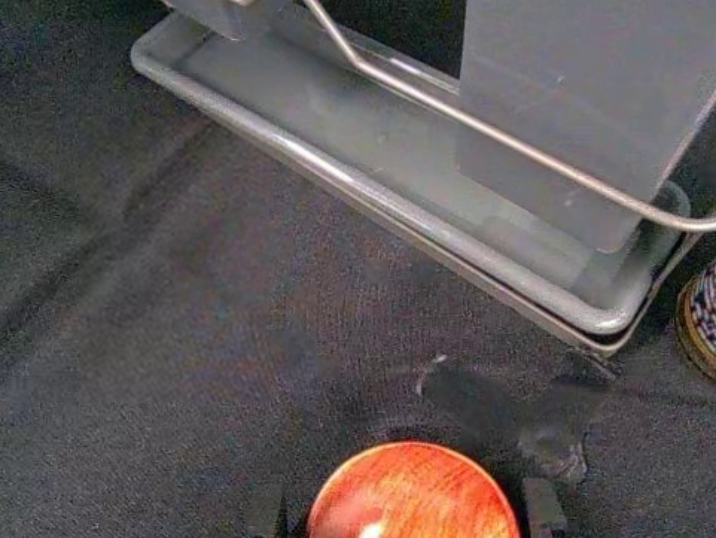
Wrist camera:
Query: distance from the surface at (122,294) to the surface at (73,459)?
Result: approximately 6.3 centimeters
Query: What depth does the camera see the surface at (73,459) at?
Result: approximately 20.3 centimeters
Query: If you stretched a string from the surface at (343,377) straight to the surface at (164,90), how long would it be?
Result: approximately 16.4 centimeters
